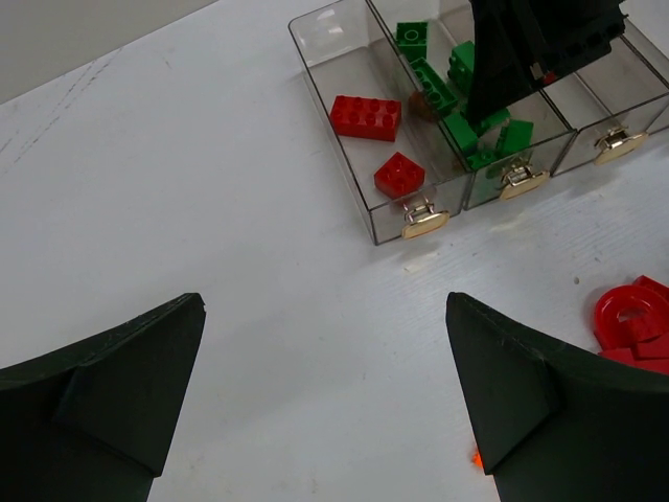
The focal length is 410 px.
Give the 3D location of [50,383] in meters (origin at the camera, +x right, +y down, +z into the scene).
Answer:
(-0.052, 0.023, 0.073)

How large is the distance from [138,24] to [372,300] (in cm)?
43.8

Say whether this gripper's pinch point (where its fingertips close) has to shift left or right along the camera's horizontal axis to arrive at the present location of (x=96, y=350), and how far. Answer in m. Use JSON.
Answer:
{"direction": "left", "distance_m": 0.049}

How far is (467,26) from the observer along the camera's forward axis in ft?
1.37

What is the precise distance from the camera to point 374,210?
0.31m

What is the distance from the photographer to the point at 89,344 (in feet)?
0.32

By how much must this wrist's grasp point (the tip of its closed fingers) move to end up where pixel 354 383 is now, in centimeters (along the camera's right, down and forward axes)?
(1.9, 8.1, 16.6)

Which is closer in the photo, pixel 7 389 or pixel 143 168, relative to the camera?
pixel 7 389

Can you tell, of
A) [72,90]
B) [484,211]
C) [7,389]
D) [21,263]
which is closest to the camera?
[7,389]

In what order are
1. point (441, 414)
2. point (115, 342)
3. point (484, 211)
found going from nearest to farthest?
point (115, 342), point (441, 414), point (484, 211)

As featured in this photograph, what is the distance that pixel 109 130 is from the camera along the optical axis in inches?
17.82

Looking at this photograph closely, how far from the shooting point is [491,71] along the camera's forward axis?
0.960ft

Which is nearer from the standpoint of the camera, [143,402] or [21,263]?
[143,402]

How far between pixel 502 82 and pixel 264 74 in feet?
0.86

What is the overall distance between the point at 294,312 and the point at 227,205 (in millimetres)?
128

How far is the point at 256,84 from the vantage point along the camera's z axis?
1.454 ft

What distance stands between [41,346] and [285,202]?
0.26 metres

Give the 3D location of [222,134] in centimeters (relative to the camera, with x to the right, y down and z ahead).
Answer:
(-12.0, -12.8, 42.5)

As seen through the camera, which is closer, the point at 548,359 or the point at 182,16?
the point at 548,359

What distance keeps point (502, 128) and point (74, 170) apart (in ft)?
1.44

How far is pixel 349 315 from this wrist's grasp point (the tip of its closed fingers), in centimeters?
18.9

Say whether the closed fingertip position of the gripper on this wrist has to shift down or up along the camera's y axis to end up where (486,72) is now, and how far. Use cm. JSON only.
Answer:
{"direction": "up", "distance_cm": 15.1}

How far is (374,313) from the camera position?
333mm

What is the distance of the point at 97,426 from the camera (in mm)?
86

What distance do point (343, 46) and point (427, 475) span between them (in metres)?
0.41

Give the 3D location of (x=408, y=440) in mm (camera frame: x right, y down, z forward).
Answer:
(51, 133, 295)

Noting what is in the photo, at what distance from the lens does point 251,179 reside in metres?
0.40
